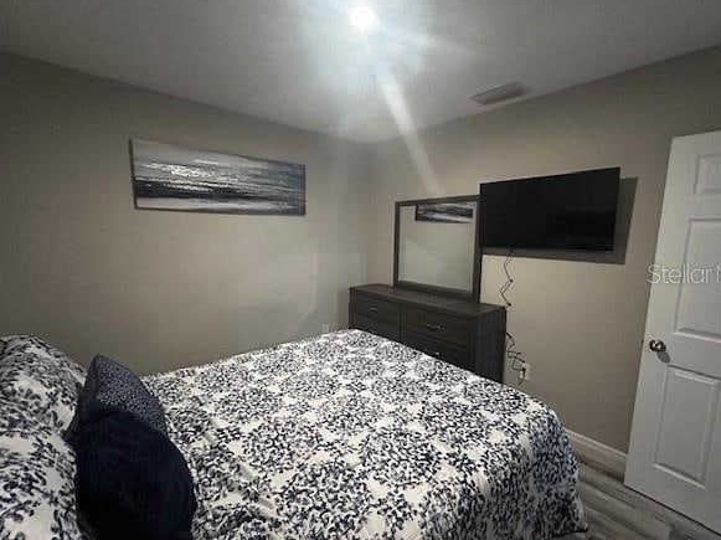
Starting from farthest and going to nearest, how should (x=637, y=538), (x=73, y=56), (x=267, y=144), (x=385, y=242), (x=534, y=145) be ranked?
(x=385, y=242), (x=267, y=144), (x=534, y=145), (x=73, y=56), (x=637, y=538)

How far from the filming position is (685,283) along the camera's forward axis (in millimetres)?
1704

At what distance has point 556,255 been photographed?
229 cm

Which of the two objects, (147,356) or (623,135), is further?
(147,356)

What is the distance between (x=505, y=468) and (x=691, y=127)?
2.06 meters

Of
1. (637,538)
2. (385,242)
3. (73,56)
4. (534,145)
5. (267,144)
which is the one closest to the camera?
(637,538)

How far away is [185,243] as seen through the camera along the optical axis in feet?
8.54

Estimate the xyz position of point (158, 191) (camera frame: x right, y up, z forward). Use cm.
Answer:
(-150, 58, 244)

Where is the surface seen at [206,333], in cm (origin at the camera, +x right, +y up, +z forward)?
(-130, -54, 275)

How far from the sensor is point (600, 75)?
200 cm

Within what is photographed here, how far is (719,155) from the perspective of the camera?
1.57 metres

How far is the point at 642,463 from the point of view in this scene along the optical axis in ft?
6.14

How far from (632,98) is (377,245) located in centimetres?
241

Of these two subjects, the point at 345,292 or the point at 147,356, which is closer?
the point at 147,356

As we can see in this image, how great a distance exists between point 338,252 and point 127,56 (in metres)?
2.23

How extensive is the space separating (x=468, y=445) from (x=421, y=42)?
6.34ft

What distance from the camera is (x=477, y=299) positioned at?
276cm

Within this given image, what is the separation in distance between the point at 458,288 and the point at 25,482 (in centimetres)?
275

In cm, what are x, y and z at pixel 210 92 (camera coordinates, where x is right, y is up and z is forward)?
(-109, 129, 240)

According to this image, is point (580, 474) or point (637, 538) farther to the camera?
point (580, 474)

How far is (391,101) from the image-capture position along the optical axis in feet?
8.17

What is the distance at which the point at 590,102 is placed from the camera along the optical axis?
6.87 feet

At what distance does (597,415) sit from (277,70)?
309 centimetres
